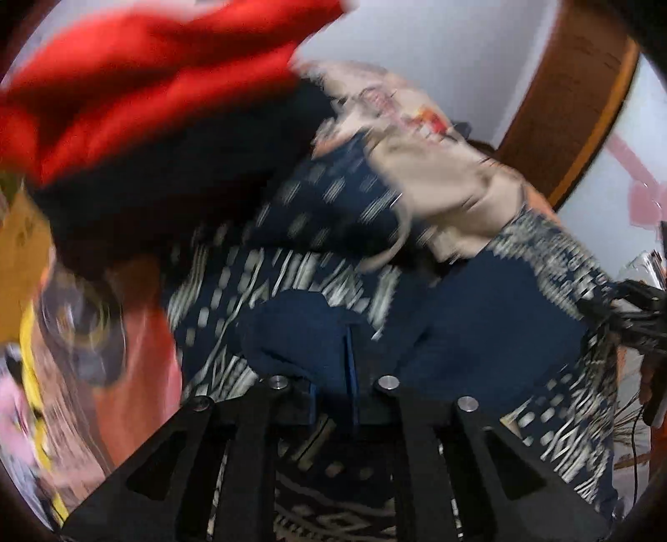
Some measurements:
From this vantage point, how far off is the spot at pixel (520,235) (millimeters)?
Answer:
210
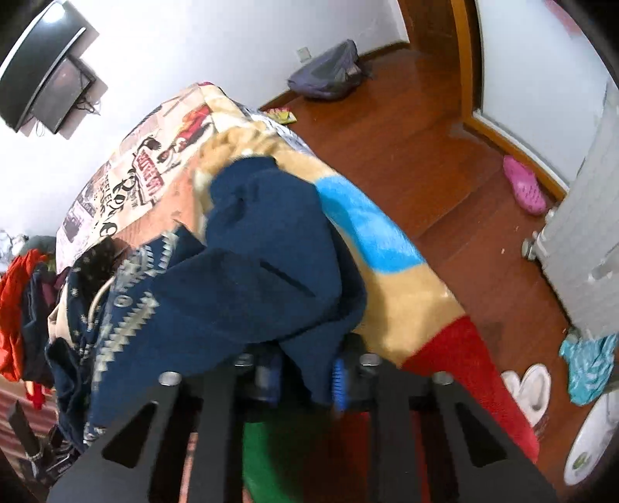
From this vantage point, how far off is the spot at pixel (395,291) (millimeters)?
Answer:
128
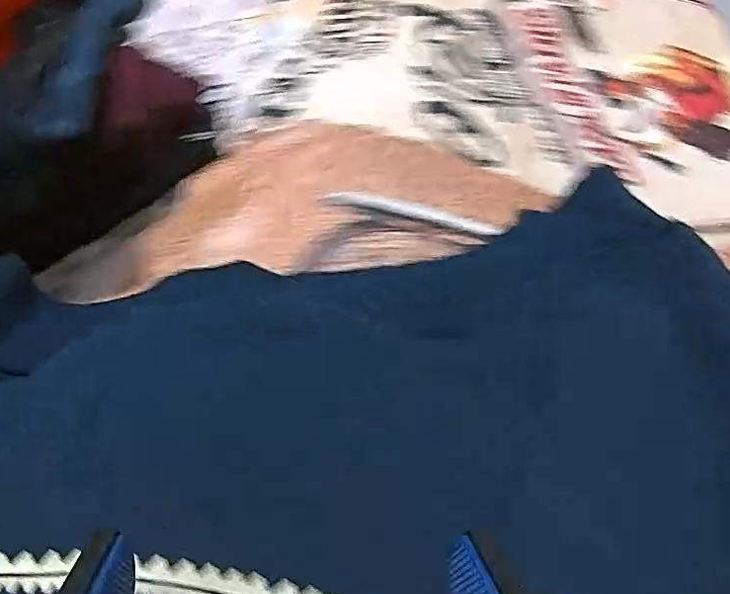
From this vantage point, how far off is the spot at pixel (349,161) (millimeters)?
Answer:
365
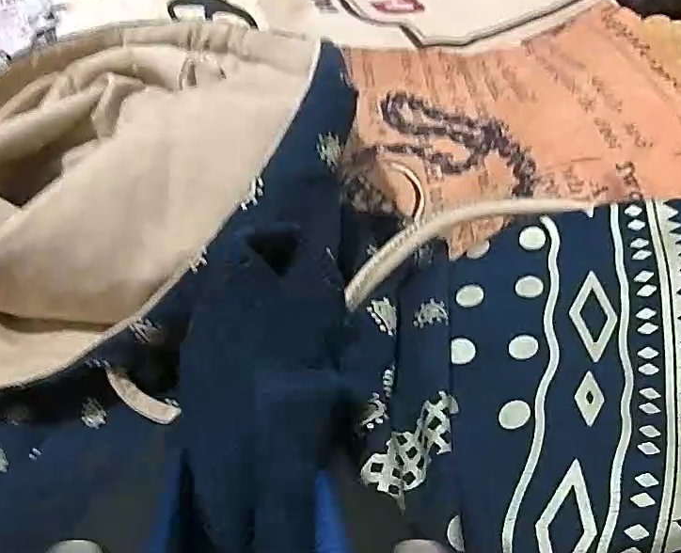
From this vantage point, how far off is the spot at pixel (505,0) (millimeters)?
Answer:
367
